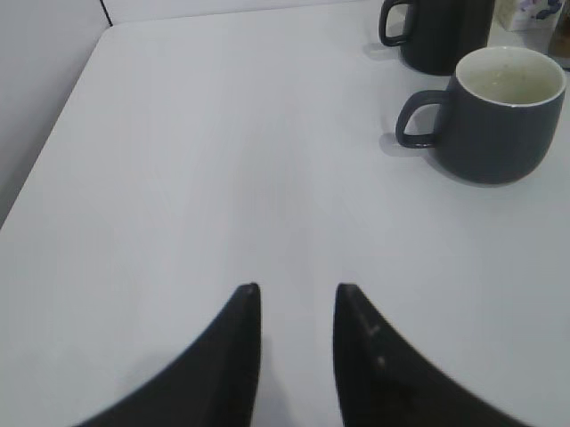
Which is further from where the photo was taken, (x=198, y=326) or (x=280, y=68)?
(x=280, y=68)

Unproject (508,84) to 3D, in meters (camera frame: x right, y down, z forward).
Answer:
(0.186, -0.096, 0.369)

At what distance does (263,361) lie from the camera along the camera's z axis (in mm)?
283

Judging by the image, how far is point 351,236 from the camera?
0.343m

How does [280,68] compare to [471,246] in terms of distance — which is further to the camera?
[280,68]

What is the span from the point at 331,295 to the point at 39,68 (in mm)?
419

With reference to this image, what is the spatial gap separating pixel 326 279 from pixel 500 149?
169 millimetres

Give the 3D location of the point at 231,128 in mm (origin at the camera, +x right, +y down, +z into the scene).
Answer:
(-55, -71, 444)

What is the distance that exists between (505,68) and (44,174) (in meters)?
0.426

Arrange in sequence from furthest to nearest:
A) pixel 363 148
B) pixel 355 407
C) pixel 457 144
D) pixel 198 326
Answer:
pixel 363 148, pixel 457 144, pixel 198 326, pixel 355 407

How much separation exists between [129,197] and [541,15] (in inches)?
19.44

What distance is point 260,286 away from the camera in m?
0.320

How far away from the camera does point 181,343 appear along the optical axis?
29.7 cm

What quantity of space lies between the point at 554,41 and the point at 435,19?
0.446 feet

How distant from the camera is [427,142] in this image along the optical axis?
38.3 cm

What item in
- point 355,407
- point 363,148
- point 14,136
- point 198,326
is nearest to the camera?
point 355,407

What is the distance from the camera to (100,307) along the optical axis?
32.1 centimetres

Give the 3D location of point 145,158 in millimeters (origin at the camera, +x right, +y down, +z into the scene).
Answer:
(-135, -39, 425)

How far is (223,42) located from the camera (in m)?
0.561

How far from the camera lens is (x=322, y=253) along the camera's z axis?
33.4 centimetres

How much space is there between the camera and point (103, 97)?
1.641 ft

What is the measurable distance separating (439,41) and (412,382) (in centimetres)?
44.3

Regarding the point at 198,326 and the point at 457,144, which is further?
the point at 457,144
